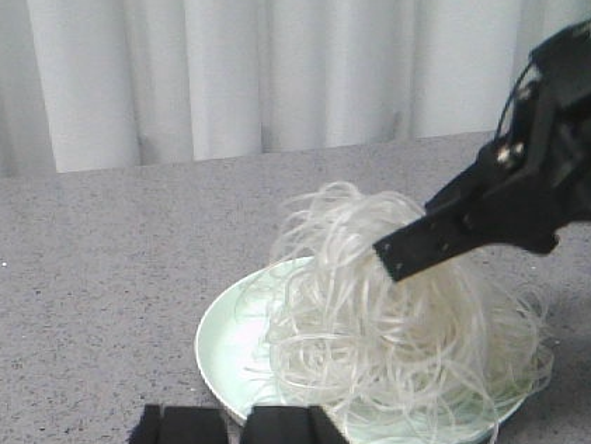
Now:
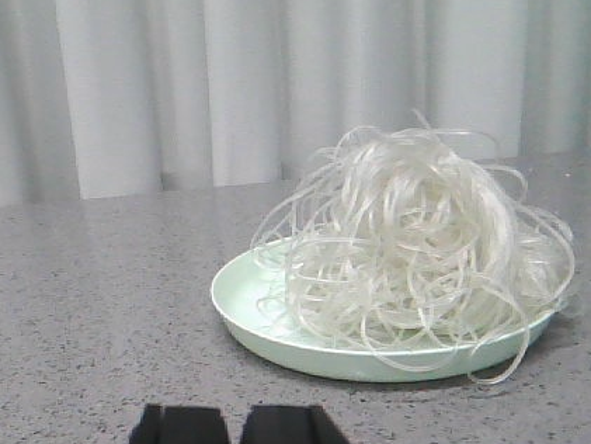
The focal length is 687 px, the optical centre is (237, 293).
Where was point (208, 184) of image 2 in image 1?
[188, 155]
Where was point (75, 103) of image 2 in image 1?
[47, 73]
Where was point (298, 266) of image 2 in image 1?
[281, 331]
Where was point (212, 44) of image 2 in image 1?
[193, 13]
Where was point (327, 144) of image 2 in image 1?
[311, 115]
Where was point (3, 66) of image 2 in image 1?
out of view
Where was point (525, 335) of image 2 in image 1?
[496, 427]
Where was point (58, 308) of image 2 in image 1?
[40, 341]
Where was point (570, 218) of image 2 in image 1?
hidden
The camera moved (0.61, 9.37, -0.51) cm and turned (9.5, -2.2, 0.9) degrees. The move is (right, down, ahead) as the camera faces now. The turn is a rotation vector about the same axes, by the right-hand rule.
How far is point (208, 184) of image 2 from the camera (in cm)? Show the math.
Same point in image 1: (188, 155)
Lens distortion: small
With the camera's turn undone = (188, 155) rotated by (-9.5, 2.2, -0.9) degrees = (214, 271)
Shift in y = 271 − 184 = 87 px
Pixels from centre = 271 − 293 = -22 px
Depth = (focal length × move down − pixels from centre × move ahead) ÷ shift = (687 × 9.37 − (-22) × (-0.51)) ÷ 87 = (6437.19 − 11.22) ÷ 87 = 6425.97 ÷ 87 = 73.9 cm
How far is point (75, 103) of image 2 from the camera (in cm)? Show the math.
Same point in image 1: (47, 73)
Lens distortion: small
With the camera's turn undone = (47, 73) rotated by (-9.5, 2.2, -0.9) degrees = (79, 197)
Shift in y = 197 − 103 = 94 px
Pixels from centre = 197 − 293 = -96 px
Depth = (focal length × move down − pixels from centre × move ahead) ÷ shift = (687 × 9.37 − (-96) × (-0.51)) ÷ 94 = (6437.19 − 48.96) ÷ 94 = 6388.23 ÷ 94 = 68.0 cm
